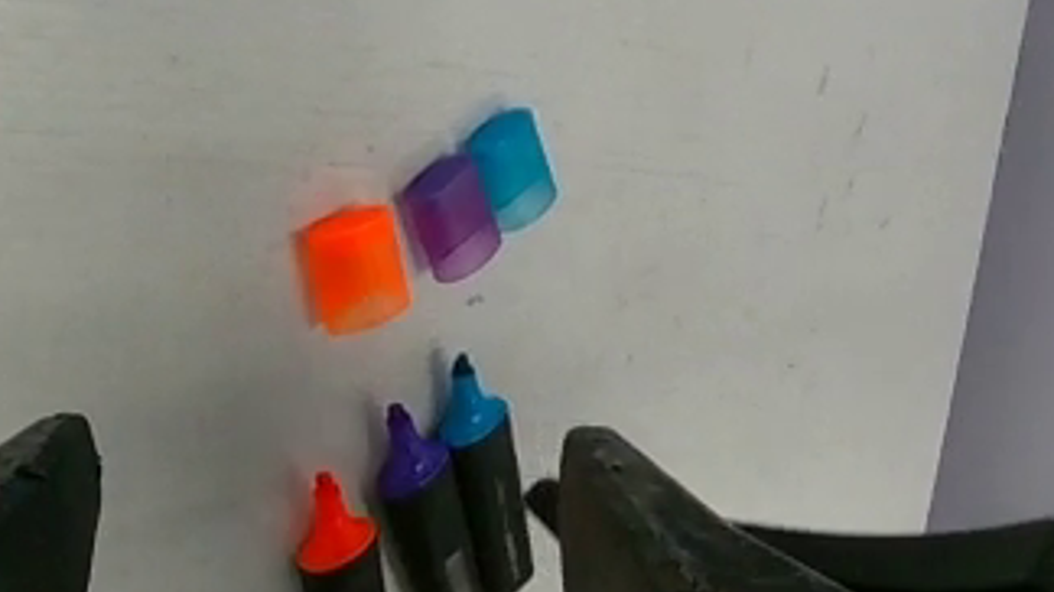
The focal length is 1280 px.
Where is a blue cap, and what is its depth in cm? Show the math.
Location: (505, 148)
Opposite edges: (494, 117), (536, 220)
Span in pixels = sqrt((536 - 494)**2 + (220 - 117)**2) = 111 px
Physical span ~ 3.4 cm
Depth = focal length * physical span / span in pixels = 1280 * 3.4 / 111 = 39.2 cm
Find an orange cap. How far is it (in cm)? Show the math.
Location: (352, 261)
Opposite edges: (342, 208), (366, 329)
Span in pixels = sqrt((366 - 342)**2 + (329 - 208)**2) = 123 px
Physical span ~ 3.5 cm
Depth = focal length * physical span / span in pixels = 1280 * 3.5 / 123 = 36.4 cm
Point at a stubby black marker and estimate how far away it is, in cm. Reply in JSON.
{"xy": [476, 417], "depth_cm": 40.3}
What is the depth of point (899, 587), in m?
0.26
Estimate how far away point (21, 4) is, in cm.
28.3
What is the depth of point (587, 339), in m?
0.46
